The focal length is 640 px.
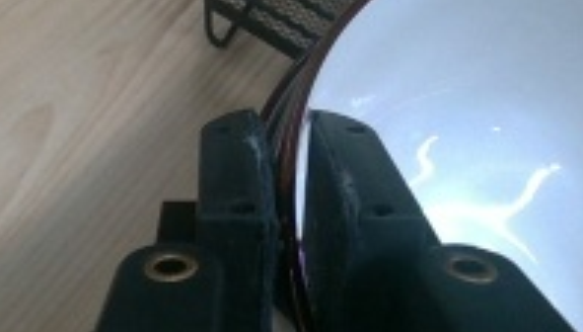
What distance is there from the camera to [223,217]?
0.260 feet

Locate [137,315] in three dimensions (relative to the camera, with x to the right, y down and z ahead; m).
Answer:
(-0.016, 0.015, 0.064)

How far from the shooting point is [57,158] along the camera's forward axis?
20.4 cm

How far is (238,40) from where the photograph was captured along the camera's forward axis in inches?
9.88

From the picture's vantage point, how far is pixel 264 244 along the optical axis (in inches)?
3.15

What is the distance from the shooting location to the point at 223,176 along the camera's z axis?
0.292 ft

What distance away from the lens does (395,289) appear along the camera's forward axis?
0.08 meters

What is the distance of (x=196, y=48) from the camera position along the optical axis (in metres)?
0.24

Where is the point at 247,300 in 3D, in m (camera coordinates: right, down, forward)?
(-0.006, 0.017, 0.080)

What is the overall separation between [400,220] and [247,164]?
25 millimetres

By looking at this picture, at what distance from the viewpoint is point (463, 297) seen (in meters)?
0.07

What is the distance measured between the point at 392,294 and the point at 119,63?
0.572ft

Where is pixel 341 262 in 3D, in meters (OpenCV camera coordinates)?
(0.006, 0.012, 0.080)

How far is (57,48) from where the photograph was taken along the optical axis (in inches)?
8.76

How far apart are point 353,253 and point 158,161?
147mm
